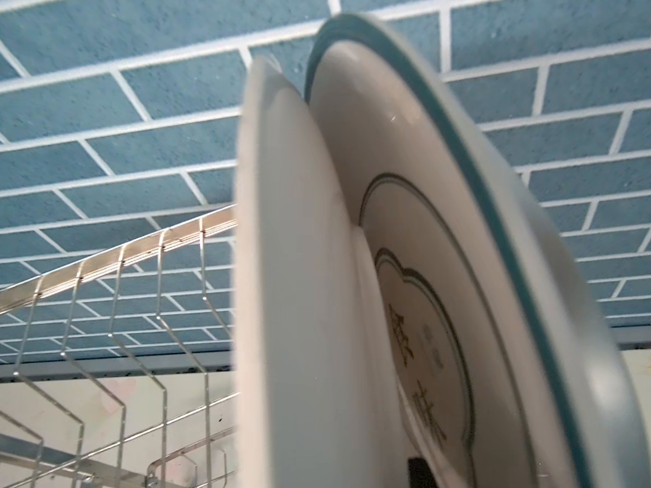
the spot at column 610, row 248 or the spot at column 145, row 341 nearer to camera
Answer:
the spot at column 610, row 248
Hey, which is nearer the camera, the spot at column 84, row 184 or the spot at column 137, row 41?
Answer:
the spot at column 137, row 41
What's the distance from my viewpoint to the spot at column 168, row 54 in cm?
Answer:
25.9 cm
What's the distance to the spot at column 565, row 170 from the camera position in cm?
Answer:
28.5 cm
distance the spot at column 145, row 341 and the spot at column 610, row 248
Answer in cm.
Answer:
61.5 cm
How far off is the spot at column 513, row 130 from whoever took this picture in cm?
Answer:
26.6 cm
